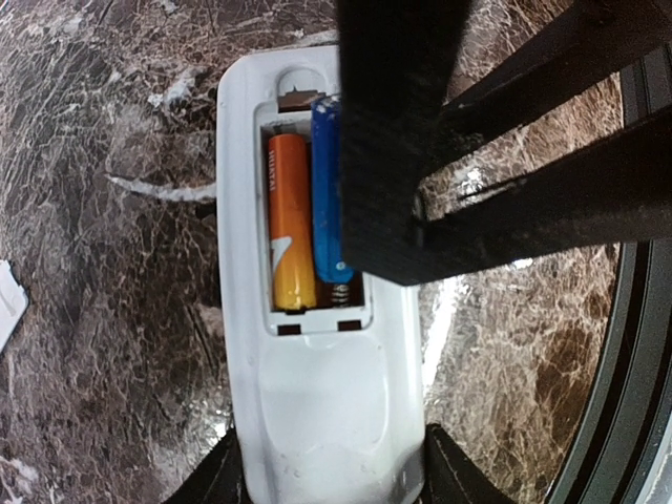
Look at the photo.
With the camera at the origin and axes x right, y down, z forward, what are the coordinates of the white strip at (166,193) in meters?
Answer:
[-0.050, -0.019, 0.103]
What are the coordinates, in meters, of the orange-red battery in a camera-centered frame with axes x right, y down, z forward?
Answer:
[-0.007, 0.009, 0.082]
